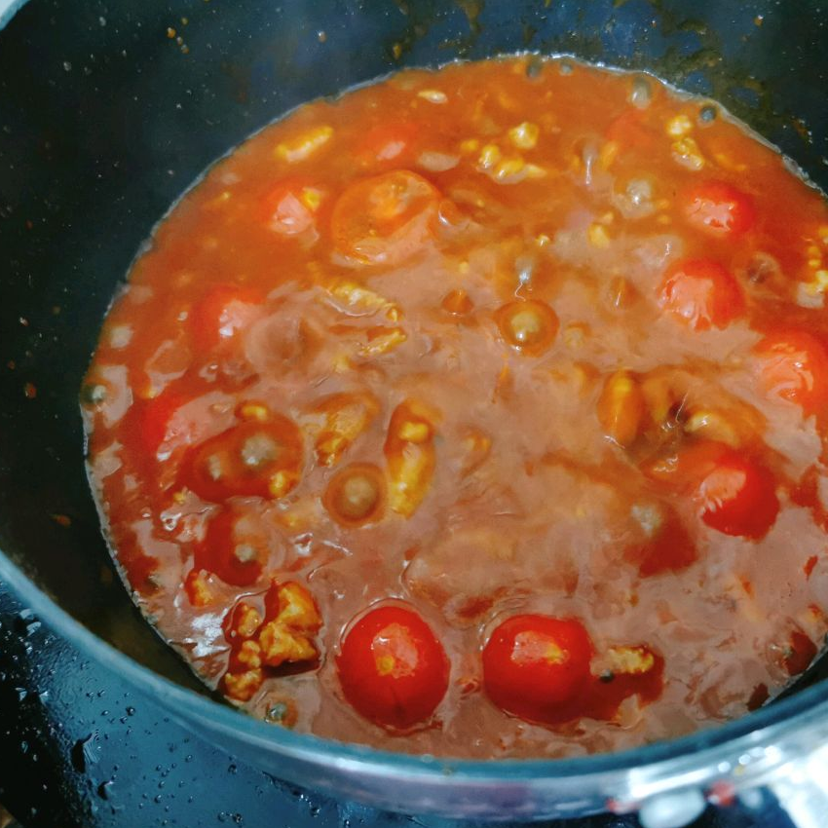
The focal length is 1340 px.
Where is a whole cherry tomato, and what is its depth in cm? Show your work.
Location: (393, 667)
Opposite edges: (377, 609), (408, 728)
Size in the image = sqrt((408 - 377)^2 + (728 - 609)^2) = 123 px
True size: about 2.4 cm
Depth = focal length * true size / size in the image = 1340 * 2.4 / 123 = 26.1 cm
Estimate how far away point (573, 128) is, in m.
0.34
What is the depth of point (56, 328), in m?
0.29
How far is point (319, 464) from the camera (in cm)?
28.5
